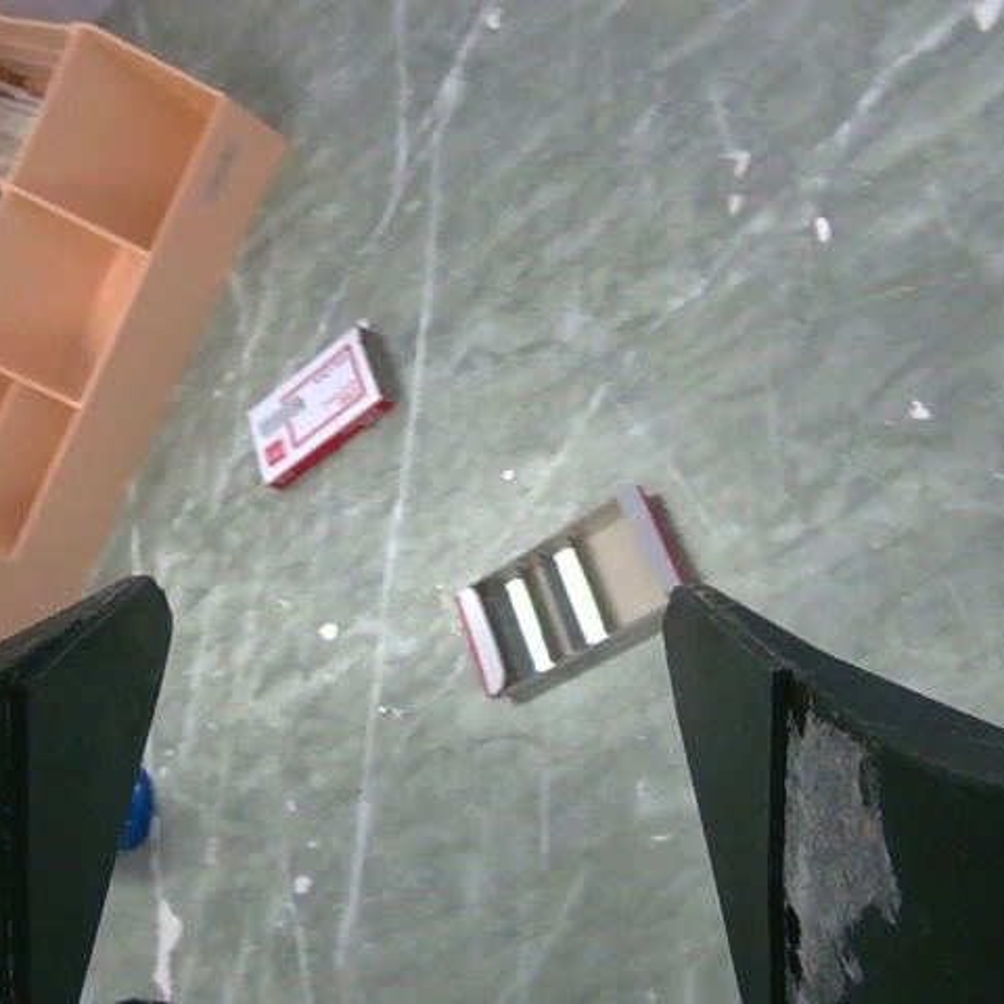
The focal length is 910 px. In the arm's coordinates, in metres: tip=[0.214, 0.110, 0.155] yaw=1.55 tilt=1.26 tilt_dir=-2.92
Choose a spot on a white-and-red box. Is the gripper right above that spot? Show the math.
White-and-red box: at (331, 398)
Going straight down, the gripper lands at: (734, 688)
Error right in the image ≈ -0.153 m
Error up in the image ≈ 0.127 m
Image right, in the arm's axes = (cos(yaw), sin(yaw)) = (cos(1.55), sin(1.55)) = (0.021, 1.000)
Image up, in the arm's axes = (-sin(yaw), cos(yaw)) = (-1.000, 0.021)
Move = error right × image right + error up × image up = -0.153 × (0.021, 1.000) + 0.127 × (-1.000, 0.021) = (-0.130, -0.150) m
Goal = tip + move = (0.214, 0.110) + (-0.130, -0.150) = (0.084, -0.040) m
Length of the move = √((-0.130)² + (-0.150)²) = 0.198 m
Lined up (within 0.02 m)? 0.198 ≥ 0.02, so no
